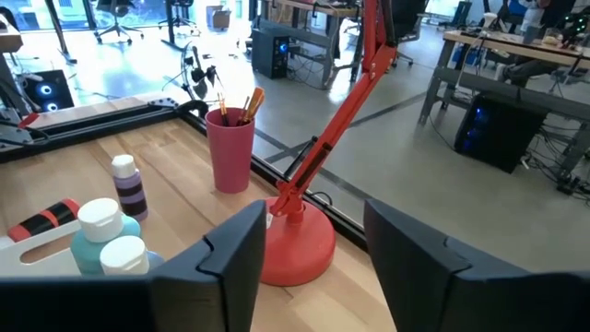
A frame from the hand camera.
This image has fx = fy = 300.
For this photo, is the red lamp at x=304, y=241 or the spot at pixel x=347, y=139 closer to the camera? Use a full sentence. Answer: Between the red lamp at x=304, y=241 and the spot at pixel x=347, y=139, the one more in the foreground is the red lamp at x=304, y=241.
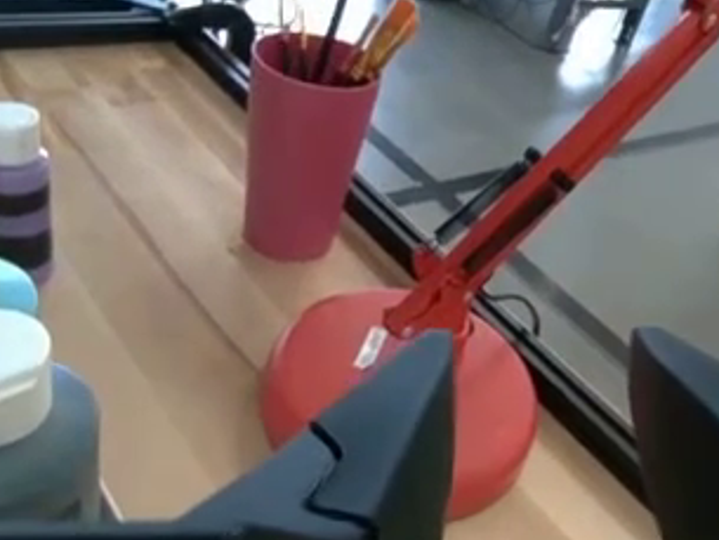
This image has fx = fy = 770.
For this photo, is the cup at x=307, y=154 or the spot at pixel x=177, y=472 closer to the camera? Use a full sentence. Answer: Between the cup at x=307, y=154 and the spot at pixel x=177, y=472, the one more in the foreground is the spot at pixel x=177, y=472.
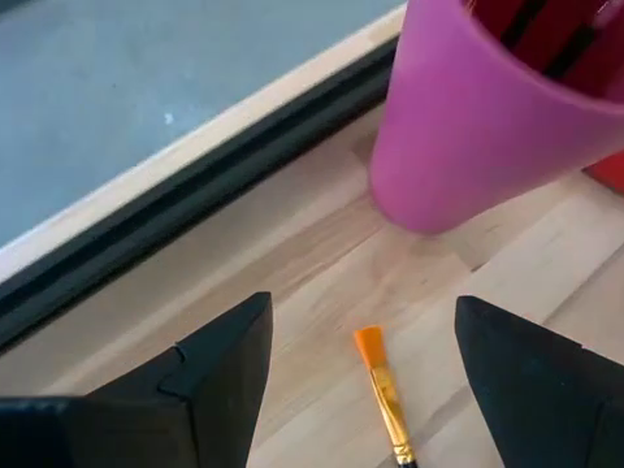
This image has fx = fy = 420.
For this photo, is the cup at x=519, y=96 or the orange-tipped brush at x=381, y=393 closer to the camera? Use a full sentence. Answer: Between the cup at x=519, y=96 and the orange-tipped brush at x=381, y=393, the one more in the foreground is the cup.
